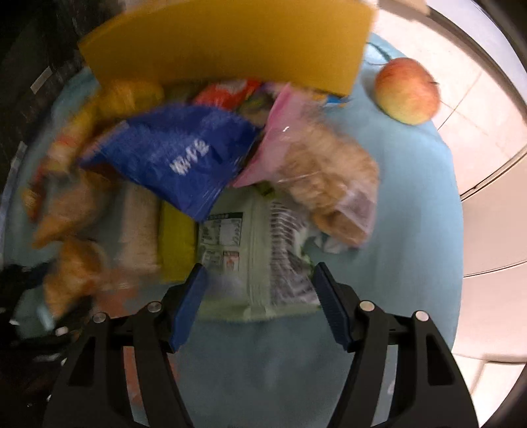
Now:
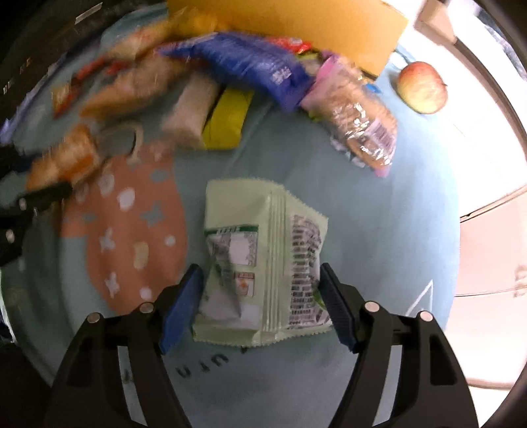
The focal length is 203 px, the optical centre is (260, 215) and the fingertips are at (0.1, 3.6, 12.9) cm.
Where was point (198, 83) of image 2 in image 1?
[136, 189]
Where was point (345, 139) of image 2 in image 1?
[313, 216]
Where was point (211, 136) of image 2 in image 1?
[164, 263]
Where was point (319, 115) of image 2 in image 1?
[273, 190]
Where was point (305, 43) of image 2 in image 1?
[250, 84]
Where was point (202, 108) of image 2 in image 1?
[146, 225]
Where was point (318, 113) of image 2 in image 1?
[271, 188]
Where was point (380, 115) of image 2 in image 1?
[356, 171]
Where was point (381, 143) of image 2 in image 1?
[358, 216]
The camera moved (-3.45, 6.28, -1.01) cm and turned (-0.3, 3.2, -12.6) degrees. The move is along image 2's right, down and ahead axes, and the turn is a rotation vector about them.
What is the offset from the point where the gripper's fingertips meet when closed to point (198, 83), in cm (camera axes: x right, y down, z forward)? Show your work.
Same point in image 1: (136, 189)
Lens distortion: too large to triangulate
Depth by eye ≈ 14.1 cm
Right of the camera ≈ -5.4 cm
Down from the camera ≈ -11.3 cm
From the fingertips = (right, down, depth) - fingertips = (-5.4, -11.3, 14.1) - (0.1, 3.6, 12.9) = (-5.5, -14.9, 1.2) cm
Would closing now pinch that exact spot? no
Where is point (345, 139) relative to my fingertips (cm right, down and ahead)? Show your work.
Same point in image 1: (313, 216)
Lens distortion: too large to triangulate
Depth by eye ≈ 14.2 cm
Right of the camera ≈ 6.6 cm
Down from the camera ≈ -6.0 cm
From the fingertips = (right, down, depth) - fingertips = (6.6, -6.0, 14.2) - (0.1, 3.6, 12.9) = (6.5, -9.6, 1.3) cm
Would closing now pinch that exact spot? no
